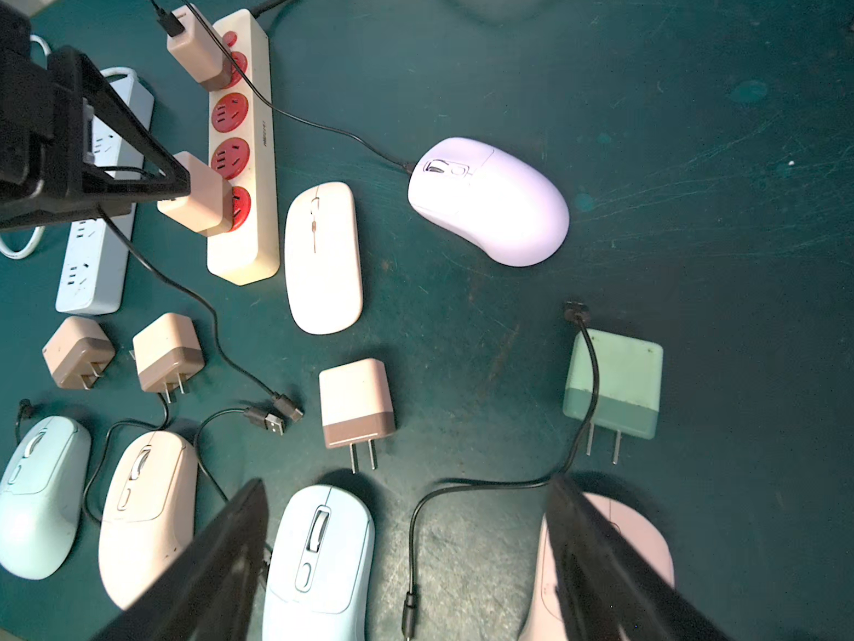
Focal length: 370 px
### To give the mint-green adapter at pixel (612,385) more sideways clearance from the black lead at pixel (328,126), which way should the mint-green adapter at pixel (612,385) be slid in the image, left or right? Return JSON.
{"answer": "right"}

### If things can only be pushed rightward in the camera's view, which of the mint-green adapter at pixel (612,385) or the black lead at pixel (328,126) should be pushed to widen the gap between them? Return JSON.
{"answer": "the mint-green adapter"}

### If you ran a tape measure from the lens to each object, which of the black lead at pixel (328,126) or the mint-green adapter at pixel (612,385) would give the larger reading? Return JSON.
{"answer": "the black lead"}

